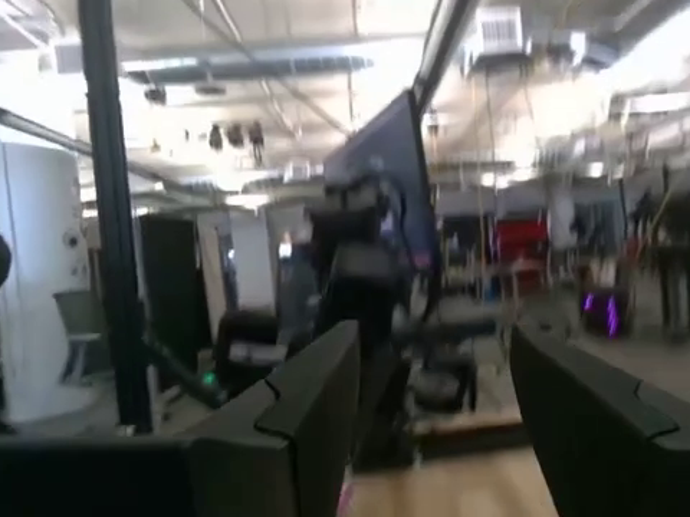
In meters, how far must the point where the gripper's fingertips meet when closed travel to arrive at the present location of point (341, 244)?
0.286

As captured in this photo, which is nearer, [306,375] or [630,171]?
[306,375]

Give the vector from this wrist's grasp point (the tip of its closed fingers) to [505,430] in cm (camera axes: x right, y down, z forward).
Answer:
(25.3, 27.5, 66.1)

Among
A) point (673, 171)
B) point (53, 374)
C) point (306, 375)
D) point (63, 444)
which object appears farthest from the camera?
point (673, 171)

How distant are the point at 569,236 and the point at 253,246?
3491 mm

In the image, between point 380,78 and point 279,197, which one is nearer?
point 380,78

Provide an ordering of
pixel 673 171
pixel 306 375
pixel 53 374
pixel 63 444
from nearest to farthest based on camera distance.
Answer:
pixel 63 444, pixel 306 375, pixel 53 374, pixel 673 171

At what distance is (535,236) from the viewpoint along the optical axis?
504.4cm

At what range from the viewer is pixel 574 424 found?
7.2 centimetres

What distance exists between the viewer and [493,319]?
1.218 metres

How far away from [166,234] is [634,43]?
15.775ft

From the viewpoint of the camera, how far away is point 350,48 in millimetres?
3815

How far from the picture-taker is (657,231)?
4.792m

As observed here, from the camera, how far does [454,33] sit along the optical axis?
11.042 feet

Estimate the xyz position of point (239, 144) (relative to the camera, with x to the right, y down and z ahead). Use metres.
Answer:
(-1.125, -1.235, 5.178)

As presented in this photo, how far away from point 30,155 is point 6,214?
487 millimetres

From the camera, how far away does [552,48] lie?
3861 mm

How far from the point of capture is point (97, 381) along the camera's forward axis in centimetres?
388.8

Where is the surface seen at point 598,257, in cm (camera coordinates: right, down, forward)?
(286.8, -0.8, 497.7)

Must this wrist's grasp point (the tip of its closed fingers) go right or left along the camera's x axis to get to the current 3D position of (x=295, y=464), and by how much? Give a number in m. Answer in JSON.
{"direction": "left", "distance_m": 0.028}

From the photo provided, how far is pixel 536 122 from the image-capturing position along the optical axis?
494.2cm

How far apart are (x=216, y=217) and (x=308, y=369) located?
5316 millimetres

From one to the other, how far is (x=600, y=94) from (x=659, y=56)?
2.356 feet

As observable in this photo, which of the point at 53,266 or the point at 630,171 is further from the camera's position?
the point at 630,171

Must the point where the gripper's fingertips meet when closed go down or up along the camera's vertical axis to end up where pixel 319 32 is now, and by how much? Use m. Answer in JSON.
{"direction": "up", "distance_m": 1.828}

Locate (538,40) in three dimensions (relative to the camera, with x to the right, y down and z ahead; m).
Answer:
(1.637, -1.844, 3.778)

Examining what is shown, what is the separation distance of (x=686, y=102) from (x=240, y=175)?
15.796 ft
